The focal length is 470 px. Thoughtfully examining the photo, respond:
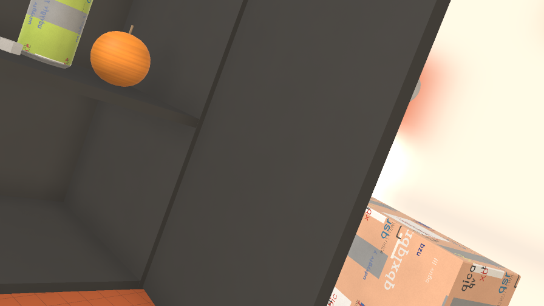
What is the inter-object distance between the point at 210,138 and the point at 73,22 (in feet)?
0.581

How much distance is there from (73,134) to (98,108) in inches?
1.91

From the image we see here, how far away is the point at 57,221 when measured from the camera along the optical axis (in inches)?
23.58

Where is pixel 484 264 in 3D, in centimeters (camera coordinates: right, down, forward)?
(14.2, 7.5, 31.8)

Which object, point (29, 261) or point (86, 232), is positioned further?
point (86, 232)

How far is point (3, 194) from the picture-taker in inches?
24.21

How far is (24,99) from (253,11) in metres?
0.321

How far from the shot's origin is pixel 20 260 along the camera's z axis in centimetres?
46.9

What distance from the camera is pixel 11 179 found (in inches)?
24.24

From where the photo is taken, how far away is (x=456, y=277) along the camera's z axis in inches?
11.84

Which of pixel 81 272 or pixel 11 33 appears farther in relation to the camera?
pixel 11 33

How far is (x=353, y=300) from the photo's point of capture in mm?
371

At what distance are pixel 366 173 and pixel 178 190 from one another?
10.05 inches

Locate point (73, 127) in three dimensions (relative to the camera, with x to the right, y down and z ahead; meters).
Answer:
(-0.272, -0.035, 0.649)

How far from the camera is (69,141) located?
2.138ft

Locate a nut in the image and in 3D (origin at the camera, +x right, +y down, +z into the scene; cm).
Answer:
[10,46], at (-23.9, -9.7, 43.3)

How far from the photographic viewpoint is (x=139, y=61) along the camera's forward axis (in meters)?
0.511

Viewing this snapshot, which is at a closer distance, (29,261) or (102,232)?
(29,261)
